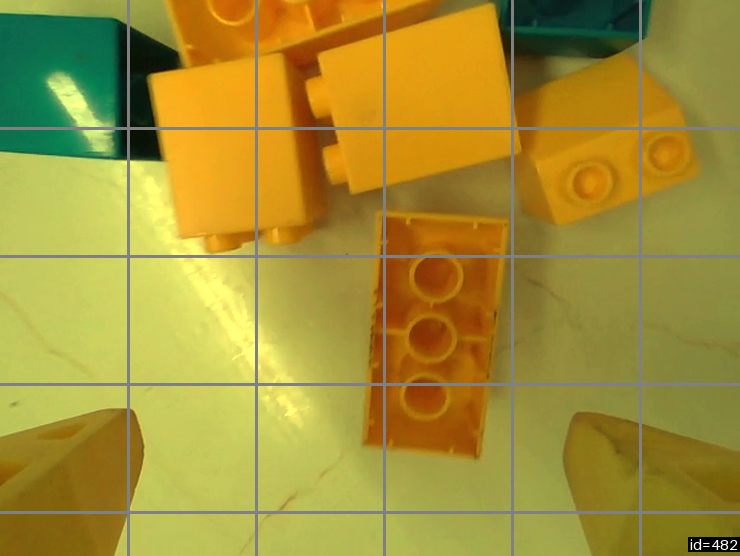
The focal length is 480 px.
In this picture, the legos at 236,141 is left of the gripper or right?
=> Left
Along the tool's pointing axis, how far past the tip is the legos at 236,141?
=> 0.040 m
